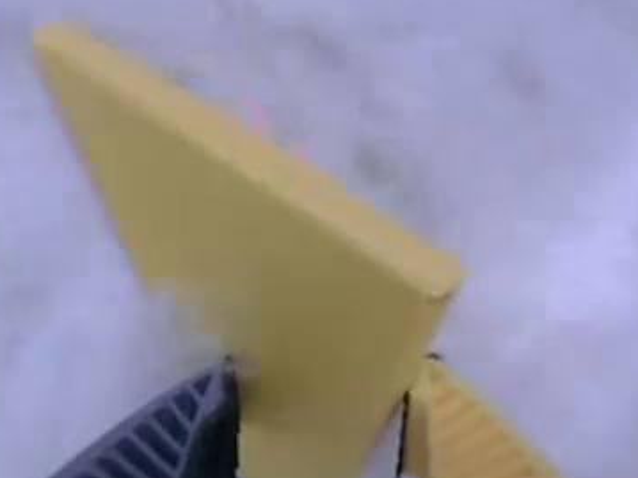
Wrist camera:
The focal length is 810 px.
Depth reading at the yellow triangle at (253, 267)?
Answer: It's 113 mm away.
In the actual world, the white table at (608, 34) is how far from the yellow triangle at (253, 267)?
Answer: I'd say 56 mm.
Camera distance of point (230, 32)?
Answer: The depth is 107 mm.
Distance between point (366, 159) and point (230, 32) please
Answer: My estimate is 26 mm.
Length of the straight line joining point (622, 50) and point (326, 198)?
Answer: The distance is about 44 mm.
